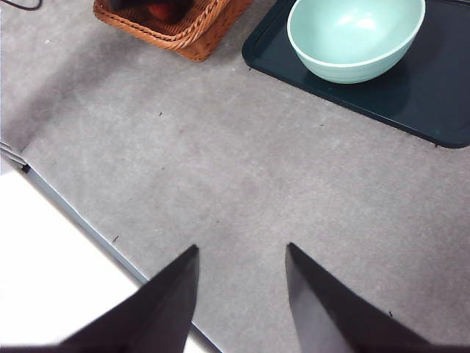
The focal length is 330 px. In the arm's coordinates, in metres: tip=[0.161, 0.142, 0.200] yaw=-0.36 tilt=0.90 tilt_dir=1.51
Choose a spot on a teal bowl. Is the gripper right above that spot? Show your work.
Teal bowl: pixel (348, 40)
Where the gripper would land: (315, 307)
Offset right in the image ≈ 0.063 m
Offset up in the image ≈ 0.269 m
Image right, in the arm's axes = (cos(yaw), sin(yaw)) = (cos(-0.36), sin(-0.36)) = (0.936, -0.352)
Image up, in the arm's axes = (-sin(yaw), cos(yaw)) = (0.352, 0.936)
Move = offset right × image right + offset up × image up = 0.063 × (0.936, -0.352) + 0.269 × (0.352, 0.936) = (0.154, 0.230) m
New position = tip + move = (0.161, 0.142) + (0.154, 0.230) = (0.315, 0.372) m
Distance to move = √(0.154² + 0.230²) = 0.277 m
Lined up (within 0.02 m)? 0.277 ≥ 0.02, so no
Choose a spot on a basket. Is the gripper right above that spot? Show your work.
Basket: pixel (194, 37)
Where the gripper would land: (315, 307)
Offset right in the image ≈ -0.093 m
Offset up in the image ≈ 0.267 m
Image right, in the arm's axes = (cos(yaw), sin(yaw)) = (cos(-0.36), sin(-0.36)) = (0.936, -0.352)
Image up, in the arm's axes = (-sin(yaw), cos(yaw)) = (0.352, 0.936)
Move = offset right × image right + offset up × image up = -0.093 × (0.936, -0.352) + 0.267 × (0.352, 0.936) = (0.007, 0.283) m
New position = tip + move = (0.161, 0.142) + (0.007, 0.283) = (0.168, 0.425) m
Distance to move = √(0.007² + 0.283²) = 0.283 m
Lined up (within 0.02 m)? 0.283 ≥ 0.02, so no
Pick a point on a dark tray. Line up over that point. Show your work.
Dark tray: pixel (421, 97)
Where the gripper would land: (315, 307)
Offset right in the image ≈ 0.118 m
Offset up in the image ≈ 0.181 m
Image right, in the arm's axes = (cos(yaw), sin(yaw)) = (cos(-0.36), sin(-0.36)) = (0.936, -0.352)
Image up, in the arm's axes = (-sin(yaw), cos(yaw)) = (0.352, 0.936)
Move = offset right × image right + offset up × image up = 0.118 × (0.936, -0.352) + 0.181 × (0.352, 0.936) = (0.174, 0.128) m
New position = tip + move = (0.161, 0.142) + (0.174, 0.128) = (0.335, 0.270) m
Distance to move = √(0.174² + 0.128²) = 0.216 m
Lined up before moving (within 0.02 m)? 0.216 ≥ 0.02, so no
